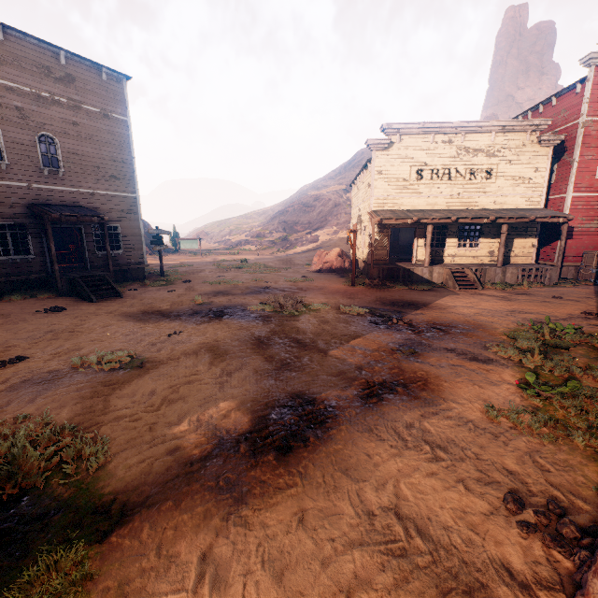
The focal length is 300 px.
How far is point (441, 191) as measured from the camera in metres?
17.8

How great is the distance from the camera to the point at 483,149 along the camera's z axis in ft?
56.4

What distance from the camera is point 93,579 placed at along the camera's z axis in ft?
8.55

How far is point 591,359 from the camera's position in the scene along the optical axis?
700cm

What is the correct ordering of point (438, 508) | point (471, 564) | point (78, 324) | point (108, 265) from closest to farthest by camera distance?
point (471, 564), point (438, 508), point (78, 324), point (108, 265)

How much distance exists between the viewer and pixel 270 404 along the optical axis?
525 cm

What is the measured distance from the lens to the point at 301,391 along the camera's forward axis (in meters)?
5.70

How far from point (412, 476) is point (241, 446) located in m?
2.28

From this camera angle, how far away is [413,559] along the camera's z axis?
2.74 metres

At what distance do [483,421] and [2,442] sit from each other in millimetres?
7026

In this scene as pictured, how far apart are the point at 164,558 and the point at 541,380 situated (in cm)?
687

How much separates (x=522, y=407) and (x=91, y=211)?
57.4ft

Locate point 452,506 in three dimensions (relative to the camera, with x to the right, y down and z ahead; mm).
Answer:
(1679, 2271, 3266)

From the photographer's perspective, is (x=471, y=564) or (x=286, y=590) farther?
(x=471, y=564)

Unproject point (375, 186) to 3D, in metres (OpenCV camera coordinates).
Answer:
(4.57, -6.75, 17.94)

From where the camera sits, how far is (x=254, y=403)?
5301 mm

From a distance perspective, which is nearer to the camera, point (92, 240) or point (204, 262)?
point (92, 240)

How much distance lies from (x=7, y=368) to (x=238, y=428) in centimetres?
580

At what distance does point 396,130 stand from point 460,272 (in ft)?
29.0

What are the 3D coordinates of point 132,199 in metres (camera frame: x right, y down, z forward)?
(-9.59, -5.72, 17.19)

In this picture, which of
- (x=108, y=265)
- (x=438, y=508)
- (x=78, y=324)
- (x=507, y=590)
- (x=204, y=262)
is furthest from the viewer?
(x=204, y=262)

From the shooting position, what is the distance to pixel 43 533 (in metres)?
3.01

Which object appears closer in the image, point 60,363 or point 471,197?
point 60,363
